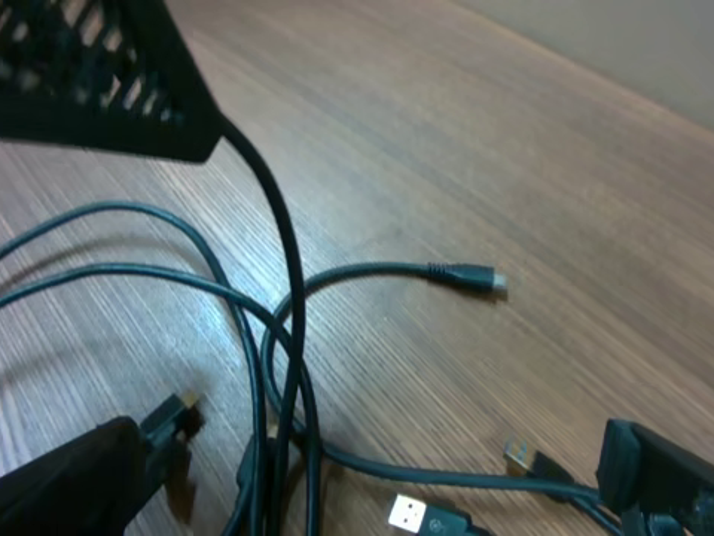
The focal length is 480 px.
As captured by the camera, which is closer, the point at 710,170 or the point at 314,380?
the point at 314,380

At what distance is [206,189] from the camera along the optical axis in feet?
1.07

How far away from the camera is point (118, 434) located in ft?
0.29

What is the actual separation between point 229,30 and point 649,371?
456mm

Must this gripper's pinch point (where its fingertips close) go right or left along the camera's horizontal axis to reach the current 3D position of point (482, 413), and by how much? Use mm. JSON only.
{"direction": "right", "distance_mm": 56}

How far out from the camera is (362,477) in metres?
0.21

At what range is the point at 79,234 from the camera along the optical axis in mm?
298

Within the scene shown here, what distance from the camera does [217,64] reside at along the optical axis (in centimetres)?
42.9

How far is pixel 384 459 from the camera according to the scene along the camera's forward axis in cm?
21.5

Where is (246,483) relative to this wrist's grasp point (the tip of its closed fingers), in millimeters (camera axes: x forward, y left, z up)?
(110, 51, -56)

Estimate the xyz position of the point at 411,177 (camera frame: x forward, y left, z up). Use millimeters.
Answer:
(337, -38, 63)

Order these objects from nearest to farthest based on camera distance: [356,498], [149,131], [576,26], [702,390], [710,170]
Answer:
[149,131], [356,498], [702,390], [710,170], [576,26]

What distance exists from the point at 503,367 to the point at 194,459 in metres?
0.15

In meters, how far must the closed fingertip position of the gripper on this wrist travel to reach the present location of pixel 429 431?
0.14

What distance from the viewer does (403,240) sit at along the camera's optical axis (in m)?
0.30

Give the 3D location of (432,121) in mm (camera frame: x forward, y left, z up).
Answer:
(382, -60, 117)

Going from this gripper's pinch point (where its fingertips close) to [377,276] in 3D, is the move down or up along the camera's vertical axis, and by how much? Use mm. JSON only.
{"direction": "up", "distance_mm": 30}

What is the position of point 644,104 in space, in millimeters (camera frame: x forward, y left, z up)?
(404, -250, 142)

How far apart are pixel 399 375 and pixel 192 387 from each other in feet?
0.33

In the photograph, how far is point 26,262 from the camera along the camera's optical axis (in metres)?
0.28

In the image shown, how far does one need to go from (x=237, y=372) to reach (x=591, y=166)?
287 millimetres

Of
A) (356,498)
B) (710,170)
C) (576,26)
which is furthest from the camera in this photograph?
(576,26)

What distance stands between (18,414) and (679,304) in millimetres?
349

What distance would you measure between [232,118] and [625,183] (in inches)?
11.73

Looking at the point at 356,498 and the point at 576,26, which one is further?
the point at 576,26

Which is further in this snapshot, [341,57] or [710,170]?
[341,57]

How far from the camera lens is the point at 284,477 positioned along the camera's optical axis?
20.7 cm
